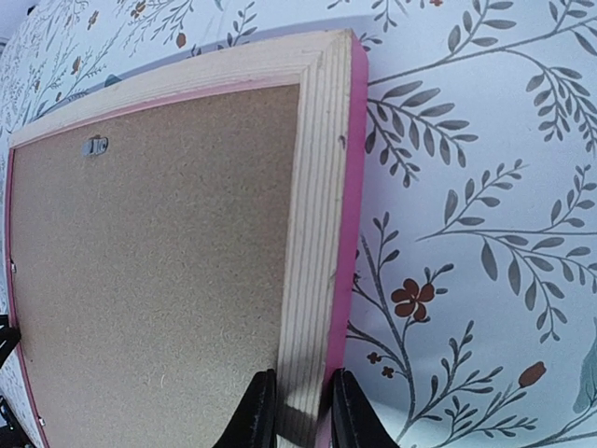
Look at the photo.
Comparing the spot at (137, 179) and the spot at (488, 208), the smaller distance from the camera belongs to the spot at (488, 208).
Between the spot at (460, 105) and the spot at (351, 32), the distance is 3.9 centimetres.
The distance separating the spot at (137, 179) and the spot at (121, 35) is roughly 10.9 centimetres.
